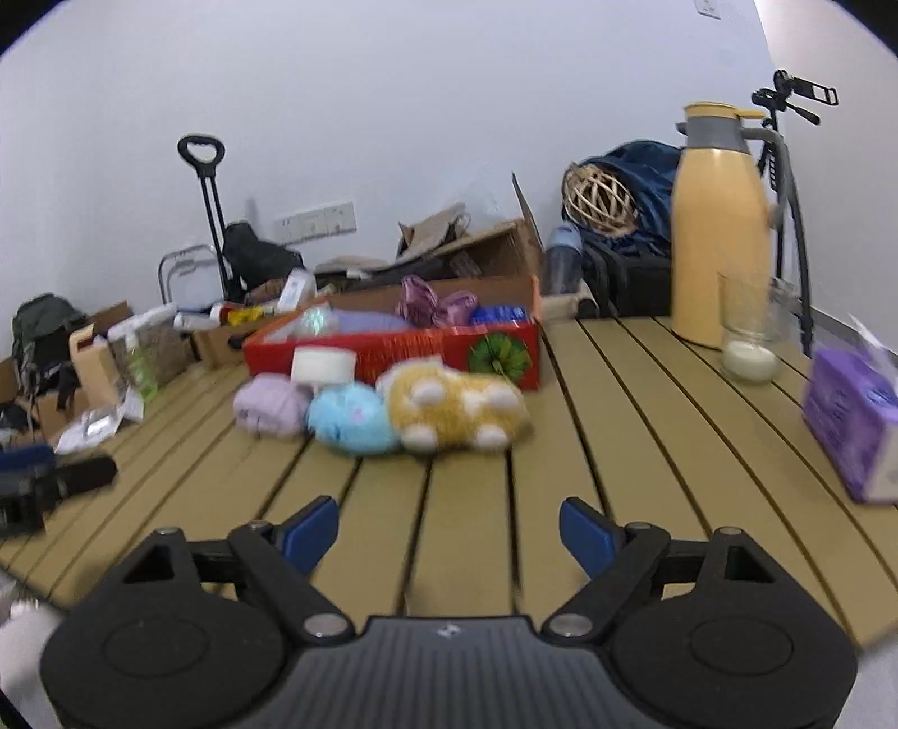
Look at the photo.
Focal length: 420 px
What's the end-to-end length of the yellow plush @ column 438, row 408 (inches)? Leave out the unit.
4.0
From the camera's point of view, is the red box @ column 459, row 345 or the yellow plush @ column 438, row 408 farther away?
red box
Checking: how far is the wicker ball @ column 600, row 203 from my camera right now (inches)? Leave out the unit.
33.4
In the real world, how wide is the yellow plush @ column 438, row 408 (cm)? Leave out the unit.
5.7
